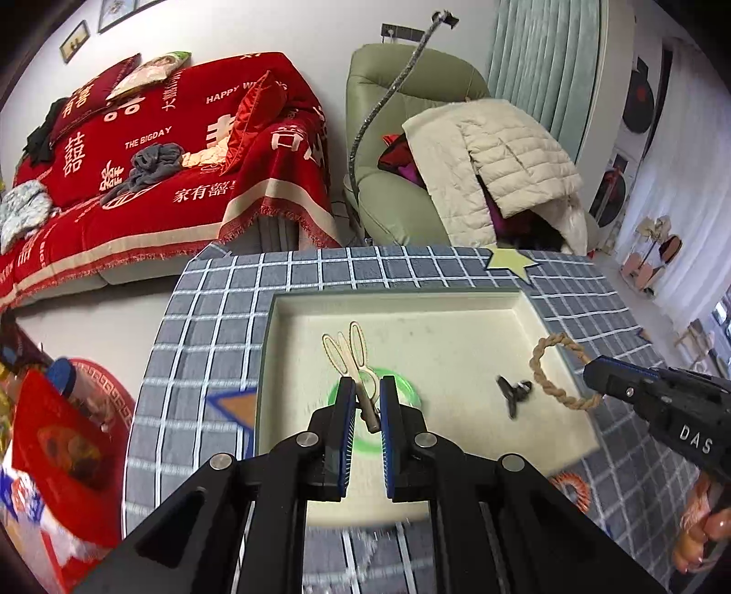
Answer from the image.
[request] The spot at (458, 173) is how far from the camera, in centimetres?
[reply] 60
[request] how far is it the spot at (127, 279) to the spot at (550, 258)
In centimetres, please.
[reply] 145
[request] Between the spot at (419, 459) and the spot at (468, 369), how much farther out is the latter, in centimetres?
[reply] 20
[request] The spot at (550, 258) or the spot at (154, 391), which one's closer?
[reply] spot at (154, 391)
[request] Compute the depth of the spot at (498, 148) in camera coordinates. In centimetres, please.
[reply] 54
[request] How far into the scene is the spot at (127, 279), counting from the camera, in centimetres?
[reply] 87
